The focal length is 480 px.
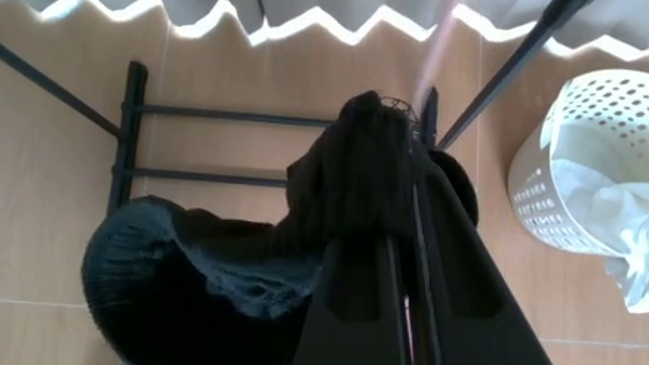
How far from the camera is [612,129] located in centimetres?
115.8

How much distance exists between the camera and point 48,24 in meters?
1.31

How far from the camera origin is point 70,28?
1308 millimetres

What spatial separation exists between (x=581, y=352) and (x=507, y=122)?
0.60 m

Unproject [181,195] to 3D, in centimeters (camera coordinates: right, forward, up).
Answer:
(-34.8, 121.6, -3.0)

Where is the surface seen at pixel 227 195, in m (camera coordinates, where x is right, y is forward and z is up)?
(-0.237, 1.215, -0.030)

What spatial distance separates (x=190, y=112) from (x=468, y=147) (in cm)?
71.6

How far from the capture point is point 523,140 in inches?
48.62

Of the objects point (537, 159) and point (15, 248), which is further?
point (15, 248)

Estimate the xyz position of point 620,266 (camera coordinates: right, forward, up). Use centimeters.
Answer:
(57.4, 89.6, -16.2)

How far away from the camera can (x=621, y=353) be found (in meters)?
1.13

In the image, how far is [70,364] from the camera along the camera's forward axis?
1141 millimetres

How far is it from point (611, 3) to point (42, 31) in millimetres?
1407

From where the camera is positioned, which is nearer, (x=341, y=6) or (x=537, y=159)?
(x=537, y=159)

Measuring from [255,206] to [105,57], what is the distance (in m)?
0.55

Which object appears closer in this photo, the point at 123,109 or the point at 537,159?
the point at 537,159

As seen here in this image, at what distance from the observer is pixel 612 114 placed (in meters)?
1.11

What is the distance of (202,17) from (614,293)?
1.26 metres

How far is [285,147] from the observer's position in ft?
4.06

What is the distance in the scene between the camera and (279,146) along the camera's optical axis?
123.9cm

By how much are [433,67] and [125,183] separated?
0.83m
